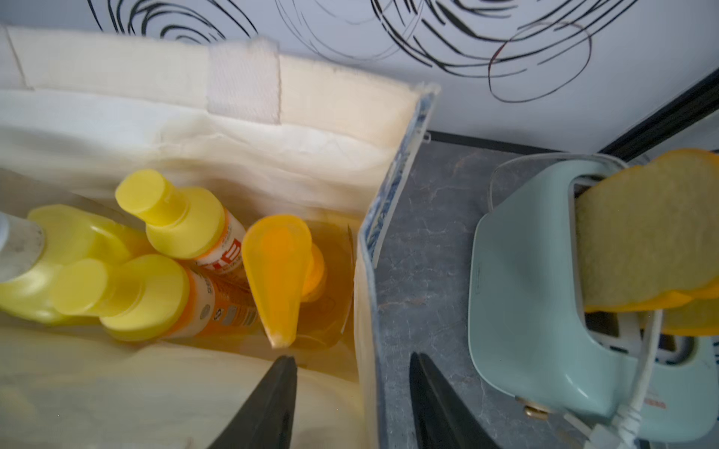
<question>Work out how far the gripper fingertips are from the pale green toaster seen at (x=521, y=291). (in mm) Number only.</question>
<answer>229</answer>
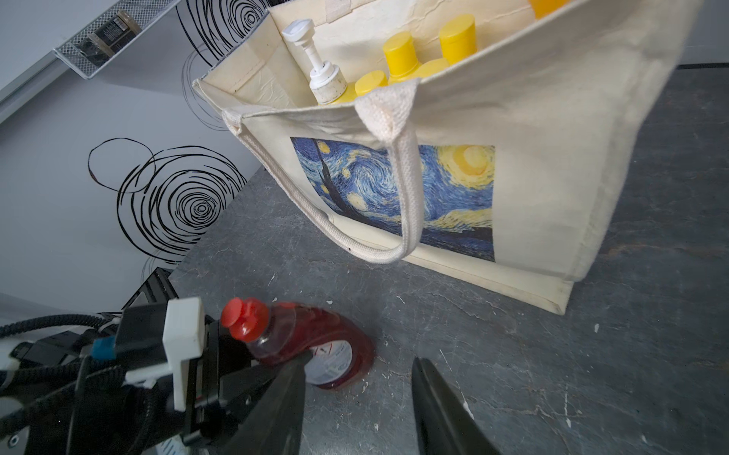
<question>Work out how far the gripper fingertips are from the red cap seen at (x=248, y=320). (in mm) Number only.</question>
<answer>132</answer>
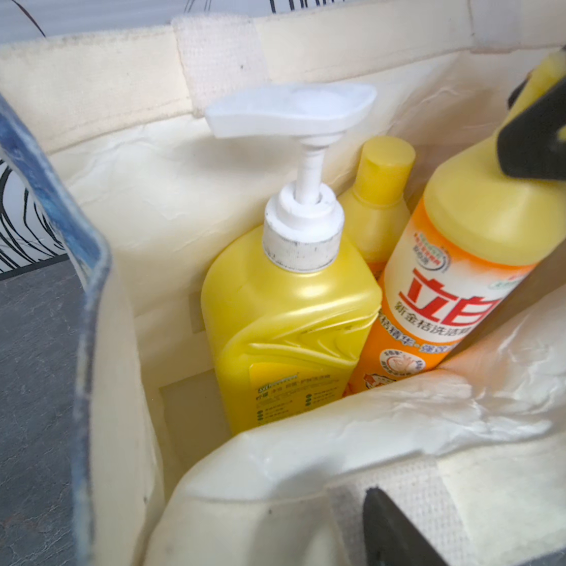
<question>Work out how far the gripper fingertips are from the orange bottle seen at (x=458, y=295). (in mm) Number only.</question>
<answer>113</answer>
